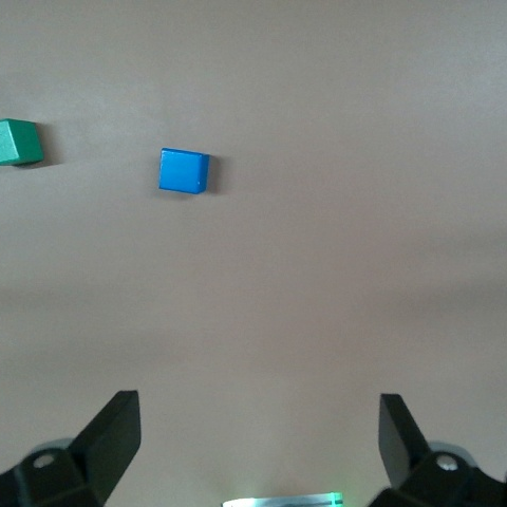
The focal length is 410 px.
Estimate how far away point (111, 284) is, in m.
0.578
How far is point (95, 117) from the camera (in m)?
0.527
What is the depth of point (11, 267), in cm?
57.5
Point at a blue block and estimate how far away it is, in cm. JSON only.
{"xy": [184, 173], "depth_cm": 49.6}
